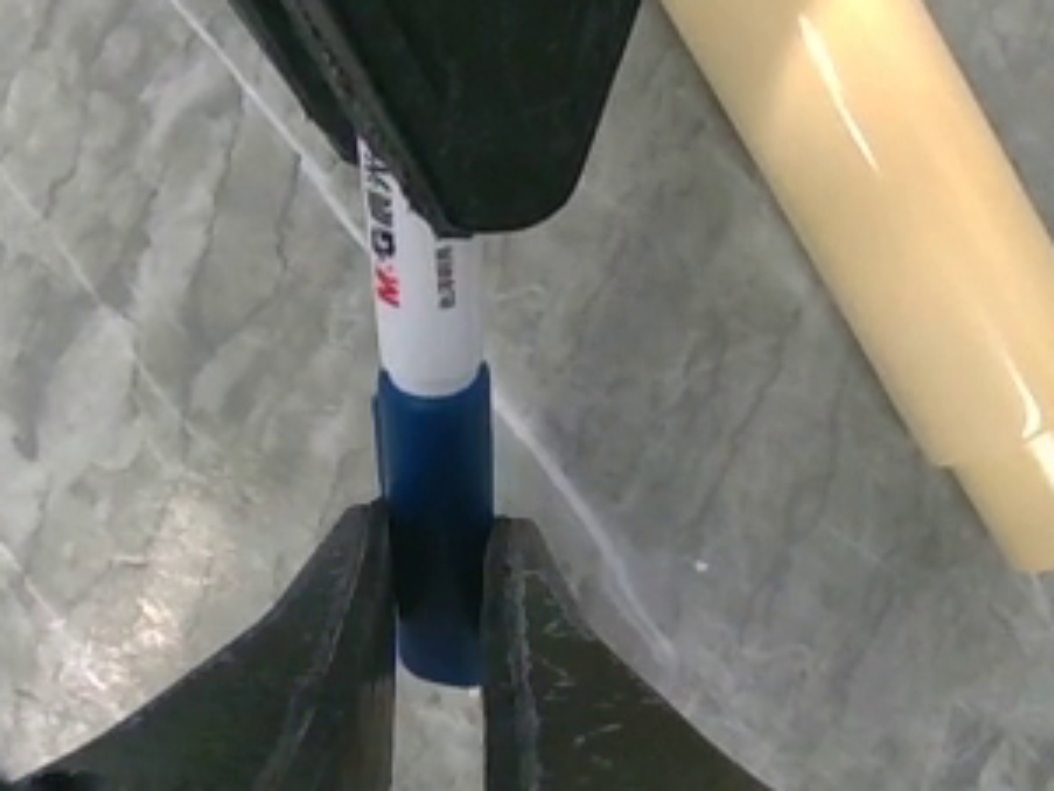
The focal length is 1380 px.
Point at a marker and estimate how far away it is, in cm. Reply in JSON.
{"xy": [428, 411], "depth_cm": 13.0}
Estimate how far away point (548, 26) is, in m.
0.103
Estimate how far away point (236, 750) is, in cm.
8.3
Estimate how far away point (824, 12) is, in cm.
19.5
